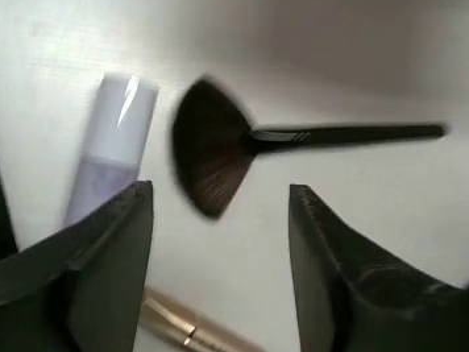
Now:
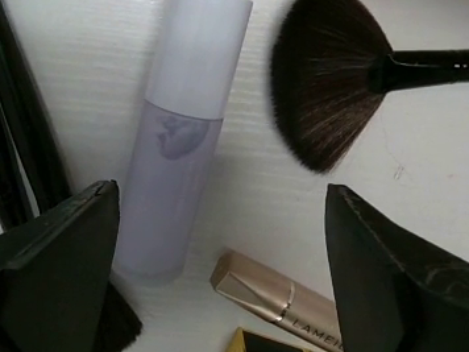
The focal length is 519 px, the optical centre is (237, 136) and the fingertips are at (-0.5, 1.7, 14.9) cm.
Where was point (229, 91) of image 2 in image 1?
[143, 152]
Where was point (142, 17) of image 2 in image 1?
[77, 106]
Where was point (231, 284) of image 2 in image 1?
[148, 311]
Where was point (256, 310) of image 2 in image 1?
[168, 336]
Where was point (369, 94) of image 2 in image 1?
[242, 154]
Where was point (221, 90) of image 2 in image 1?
[139, 148]
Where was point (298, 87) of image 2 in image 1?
[193, 151]
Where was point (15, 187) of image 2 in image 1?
out of view
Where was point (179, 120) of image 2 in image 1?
[108, 171]
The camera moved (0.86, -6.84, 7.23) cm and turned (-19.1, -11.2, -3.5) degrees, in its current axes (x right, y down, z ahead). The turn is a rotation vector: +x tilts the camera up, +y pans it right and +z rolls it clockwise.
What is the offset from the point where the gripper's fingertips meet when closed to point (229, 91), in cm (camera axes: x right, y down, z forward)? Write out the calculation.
In image 1: (143, 152)
Lens distortion: small
Corrected for the turn = (143, 152) rotated by (19.1, 11.2, 3.5) degrees = (249, -28)
Disparity in y = -28 - 91 = -119 px
Pixels from centre = -28 - 136 = -164 px
Depth = (focal length * move down - pixels from centre * move ahead) / disparity = (519 * (-6.84) - (-164) * 7.23) / (-119) = (-3549.96 - (-1185.72)) / (-119) = -2364.24 / (-119) = 19.9 cm
Right of the camera = (x - centre x) * depth / focal length = (229 - 237) * 19.9 / 519 = -0.3 cm
Down from the camera = (y - centre y) * depth / focal length = (91 - 136) * 19.9 / 519 = -1.7 cm
Offset = (right, down, depth) - fingertips = (-0.3, -1.7, 19.9) - (-0.5, 1.7, 14.9) = (0.2, -3.4, 5.0) cm
Would closing now pinch that exact spot? no
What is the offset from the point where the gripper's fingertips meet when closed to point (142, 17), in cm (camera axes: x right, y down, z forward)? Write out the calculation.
In image 1: (77, 106)
Lens distortion: small
Corrected for the turn = (77, 106) rotated by (19.1, 11.2, 3.5) degrees = (183, -81)
Disparity in y = -81 - 17 = -98 px
Pixels from centre = -81 - 136 = -217 px
Depth = (focal length * move down - pixels from centre * move ahead) / disparity = (519 * (-6.84) - (-217) * 7.23) / (-98) = (-3549.96 - (-1568.91)) / (-98) = -1981.05 / (-98) = 20.2 cm
Right of the camera = (x - centre x) * depth / focal length = (142 - 237) * 20.2 / 519 = -3.7 cm
Down from the camera = (y - centre y) * depth / focal length = (17 - 136) * 20.2 / 519 = -4.6 cm
Offset = (right, down, depth) - fingertips = (-3.7, -4.6, 20.2) - (-0.5, 1.7, 14.9) = (-3.2, -6.3, 5.3) cm
Would closing now pinch that exact spot? no
